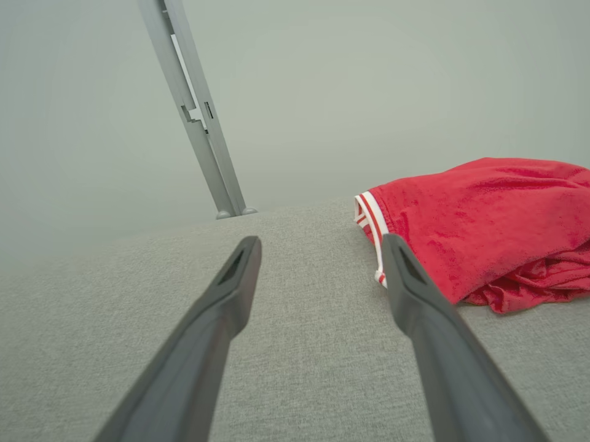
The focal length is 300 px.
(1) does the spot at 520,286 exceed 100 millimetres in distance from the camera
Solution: Yes
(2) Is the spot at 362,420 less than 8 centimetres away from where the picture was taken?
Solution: No
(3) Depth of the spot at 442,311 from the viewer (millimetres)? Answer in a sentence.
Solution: The spot at 442,311 lies at roughly 73 millimetres from the camera.
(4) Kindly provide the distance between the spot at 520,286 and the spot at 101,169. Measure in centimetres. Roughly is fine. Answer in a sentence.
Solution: The segment joining the spot at 520,286 and the spot at 101,169 has a length of 84 centimetres.
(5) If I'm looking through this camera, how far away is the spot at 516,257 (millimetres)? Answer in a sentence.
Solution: The camera sees the spot at 516,257 at a depth of 217 millimetres.
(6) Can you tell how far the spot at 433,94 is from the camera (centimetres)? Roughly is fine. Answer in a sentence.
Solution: Looking through the camera, the spot at 433,94 is about 64 centimetres away.
